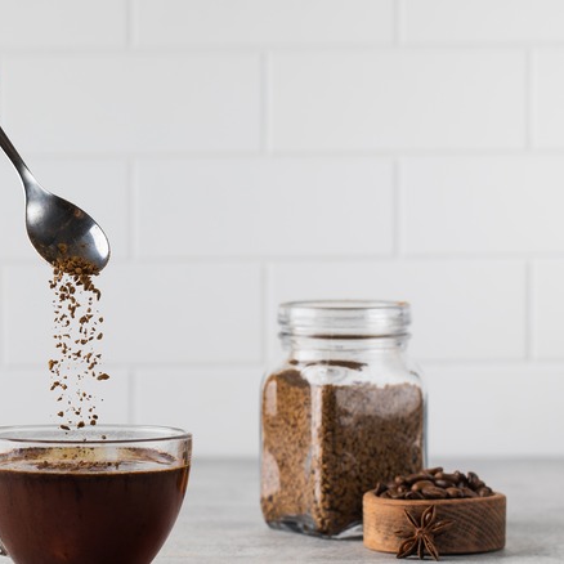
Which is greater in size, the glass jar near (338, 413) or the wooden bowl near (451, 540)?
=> glass jar
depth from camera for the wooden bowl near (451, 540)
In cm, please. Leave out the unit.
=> 87.8
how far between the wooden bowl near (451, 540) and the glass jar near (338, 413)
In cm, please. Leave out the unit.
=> 8.1
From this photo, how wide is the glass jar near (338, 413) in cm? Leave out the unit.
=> 8.2
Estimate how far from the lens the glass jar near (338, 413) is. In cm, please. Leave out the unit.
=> 90.4
